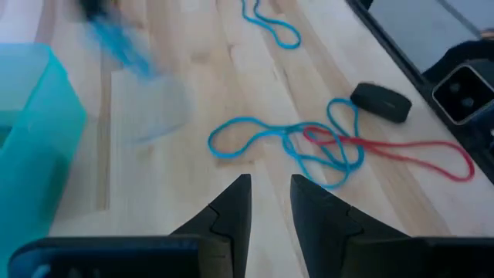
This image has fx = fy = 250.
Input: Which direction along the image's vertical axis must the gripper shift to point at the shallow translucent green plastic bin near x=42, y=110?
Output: up
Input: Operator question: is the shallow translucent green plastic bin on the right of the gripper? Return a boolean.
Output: false
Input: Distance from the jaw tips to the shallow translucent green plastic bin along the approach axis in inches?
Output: 3.0 inches
